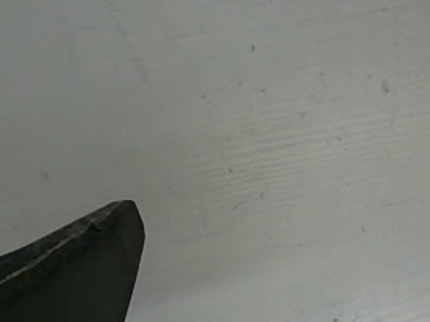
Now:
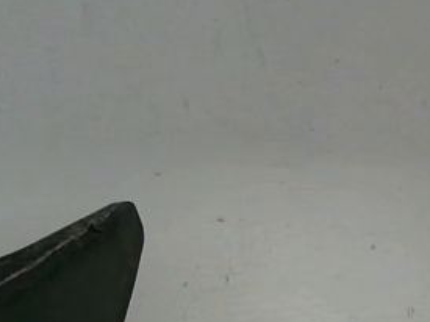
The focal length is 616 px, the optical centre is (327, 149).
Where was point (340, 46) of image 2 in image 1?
[253, 21]
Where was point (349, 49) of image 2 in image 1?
[268, 22]
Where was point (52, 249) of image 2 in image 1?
on the gripper
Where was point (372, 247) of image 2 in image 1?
out of view
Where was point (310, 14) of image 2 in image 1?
out of view
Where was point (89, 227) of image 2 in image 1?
on the gripper
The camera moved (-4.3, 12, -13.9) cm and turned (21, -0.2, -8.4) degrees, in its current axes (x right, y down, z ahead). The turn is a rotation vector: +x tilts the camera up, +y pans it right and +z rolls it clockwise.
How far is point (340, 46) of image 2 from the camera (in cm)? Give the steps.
Same point in image 1: (253, 21)
Lens distortion: small
Without the rotation = (253, 21) rotated by (-21, 0.2, 8.4) degrees = (259, 239)
Parallax in y = 239 - 46 = 193 px
Pixels from centre = 239 - 149 = 90 px
Depth = (focal length · move down - pixels from centre · move ahead) / parallax = (616 · 12 - 90 · (-13.9)) / 193 = (7392 - (-1251)) / 193 = 8643 / 193 = 44.8 cm
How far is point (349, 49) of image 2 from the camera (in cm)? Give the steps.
Same point in image 1: (268, 22)
Lens distortion: small
Without the rotation = (268, 22) rotated by (-21, 0.2, 8.4) degrees = (273, 243)
Parallax in y = 243 - 49 = 194 px
Pixels from centre = 243 - 149 = 94 px
Depth = (focal length · move down - pixels from centre · move ahead) / parallax = (616 · 12 - 94 · (-13.9)) / 194 = (7392 - (-1306.6)) / 194 = 8698.6 / 194 = 44.8 cm
